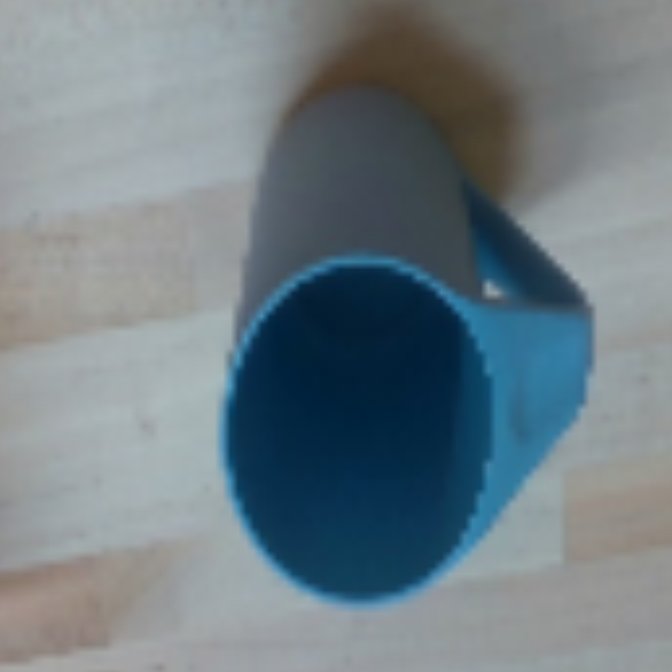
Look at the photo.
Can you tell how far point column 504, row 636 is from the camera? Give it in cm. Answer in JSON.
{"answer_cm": 42.8}
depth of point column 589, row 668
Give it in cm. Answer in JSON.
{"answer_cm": 43.1}
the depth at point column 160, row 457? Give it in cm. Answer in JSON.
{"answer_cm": 41.0}
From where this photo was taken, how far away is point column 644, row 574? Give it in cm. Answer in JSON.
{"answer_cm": 41.6}
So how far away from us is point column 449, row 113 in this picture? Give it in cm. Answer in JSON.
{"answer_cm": 36.3}
